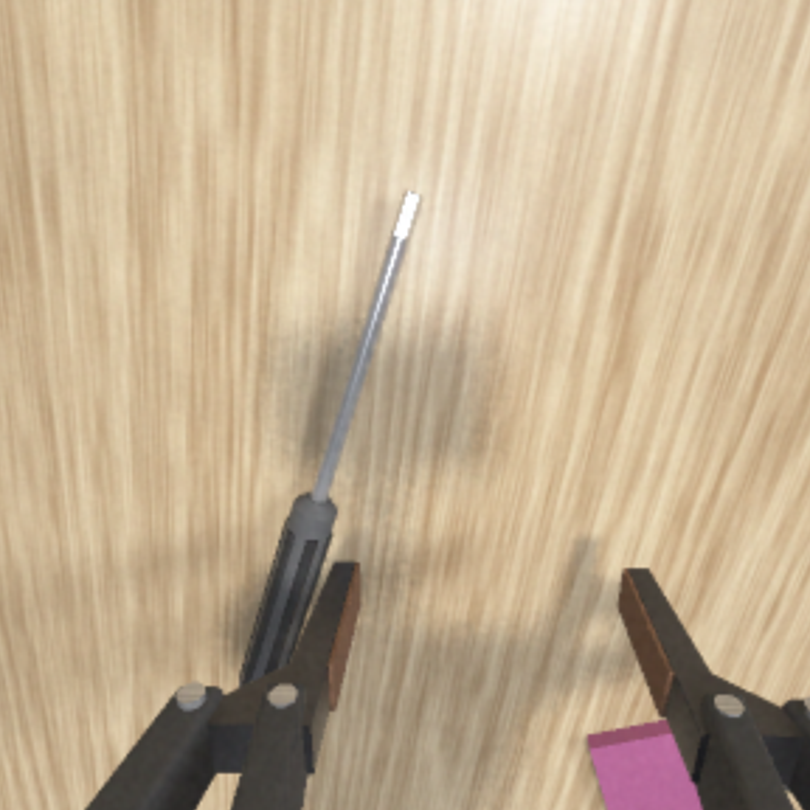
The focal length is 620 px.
1. Sideways move to line up with the tile, please. [millimeters]
Right 57mm
2. am i left of the screwdriver
No
3. Give the end-effector-frame move to the spot at pixel <29, 802>, all three parts. [millimeters]
Left 169mm, then down 128mm, then forward 42mm
4. Given the wrist camera frame, should the end effector be moved up or down to point directly at the tile?
Down
5. How far in front of the end effector tip, along its axis, is the screwdriver in millimeters?
Approximately 27mm
